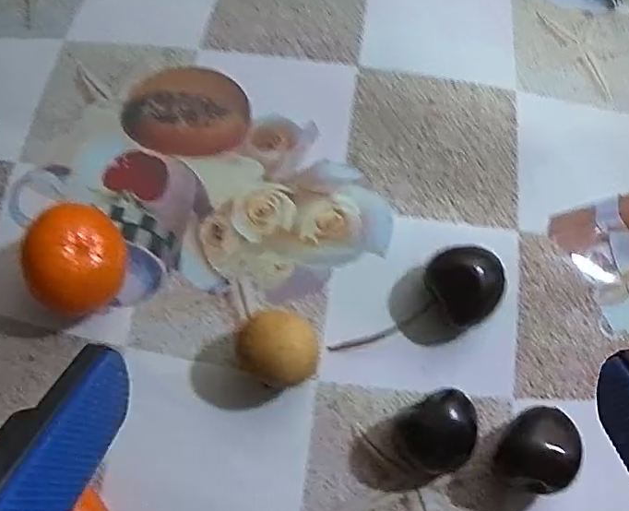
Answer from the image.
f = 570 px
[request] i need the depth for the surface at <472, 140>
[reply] 21.1 cm
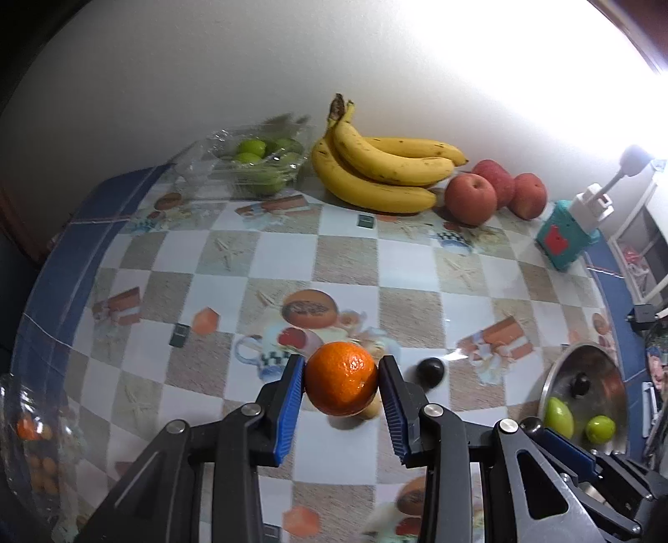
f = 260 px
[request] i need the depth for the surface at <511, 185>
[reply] 30.7 cm
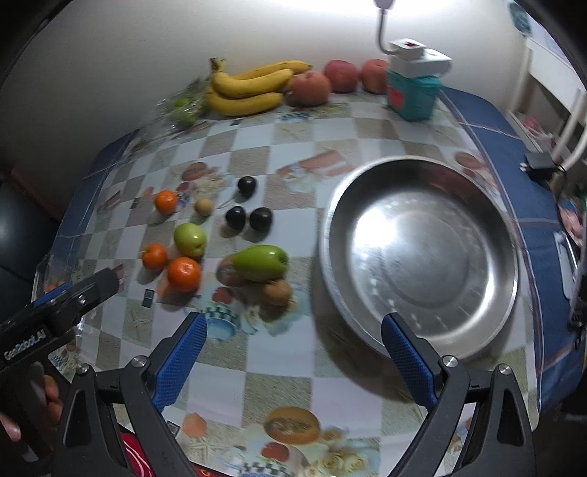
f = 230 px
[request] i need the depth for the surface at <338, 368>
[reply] 18.6 cm
